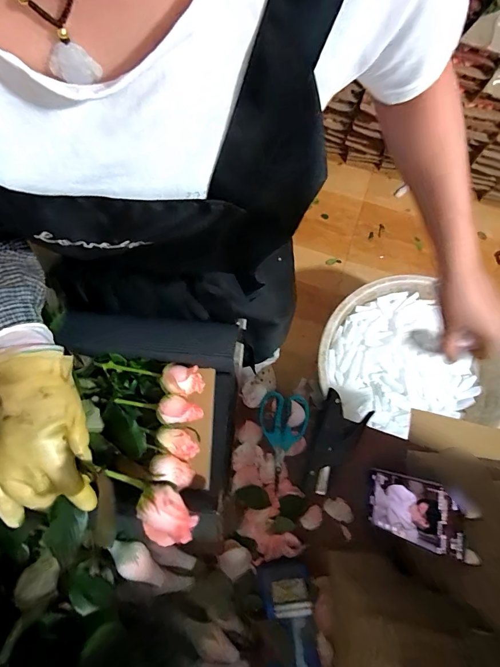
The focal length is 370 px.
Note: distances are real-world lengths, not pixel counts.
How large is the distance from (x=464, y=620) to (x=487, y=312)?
1.059ft

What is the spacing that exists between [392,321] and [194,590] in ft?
3.179

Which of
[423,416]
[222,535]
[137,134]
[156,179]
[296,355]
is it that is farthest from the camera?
[296,355]

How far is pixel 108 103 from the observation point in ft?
0.645

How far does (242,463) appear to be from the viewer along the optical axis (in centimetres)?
55.7

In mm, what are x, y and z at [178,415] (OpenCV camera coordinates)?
(-80, 91, 414)

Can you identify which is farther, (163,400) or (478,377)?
(478,377)

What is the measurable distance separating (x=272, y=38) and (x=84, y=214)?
0.151 m

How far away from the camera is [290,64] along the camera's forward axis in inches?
7.12

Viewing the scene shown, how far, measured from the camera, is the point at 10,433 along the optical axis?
327 mm

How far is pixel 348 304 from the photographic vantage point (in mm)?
1135

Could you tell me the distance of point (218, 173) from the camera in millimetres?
227

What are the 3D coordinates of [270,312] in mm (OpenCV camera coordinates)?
(31, -31, 561)

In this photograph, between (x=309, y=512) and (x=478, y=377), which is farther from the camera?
(x=478, y=377)

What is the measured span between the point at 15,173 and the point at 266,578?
53.2 centimetres

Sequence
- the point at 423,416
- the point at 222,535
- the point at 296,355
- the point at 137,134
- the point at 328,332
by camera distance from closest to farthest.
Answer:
the point at 137,134 < the point at 222,535 < the point at 423,416 < the point at 328,332 < the point at 296,355

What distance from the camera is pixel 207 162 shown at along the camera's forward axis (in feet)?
0.732

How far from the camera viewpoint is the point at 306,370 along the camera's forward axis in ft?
4.997

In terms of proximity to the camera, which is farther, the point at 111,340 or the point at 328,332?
the point at 328,332

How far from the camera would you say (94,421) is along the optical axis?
15.75 inches

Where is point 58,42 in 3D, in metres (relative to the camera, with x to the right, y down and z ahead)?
(-0.088, -0.133, 0.171)

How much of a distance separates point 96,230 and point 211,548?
462 millimetres

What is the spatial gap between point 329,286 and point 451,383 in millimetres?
672
